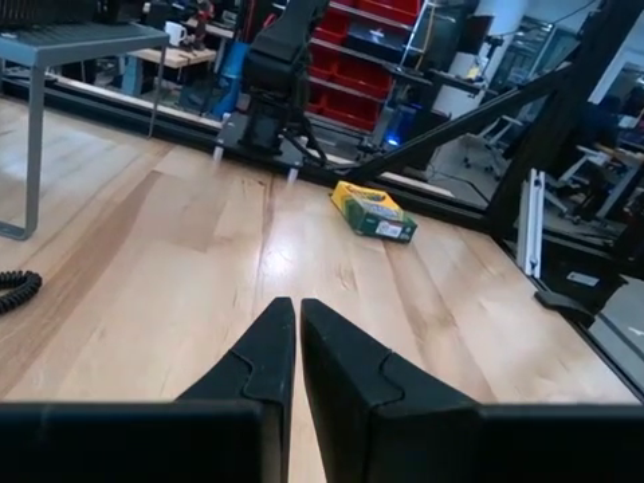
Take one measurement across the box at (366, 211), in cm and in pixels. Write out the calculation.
Actual span: about 10.6 cm
Opposite edges: (332, 203), (414, 223)
Span in pixels = sqrt((414 - 332)^2 + (223 - 203)^2) = 84 px
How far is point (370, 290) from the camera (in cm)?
39.7
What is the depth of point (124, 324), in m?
0.273
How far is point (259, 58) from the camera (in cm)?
54.3
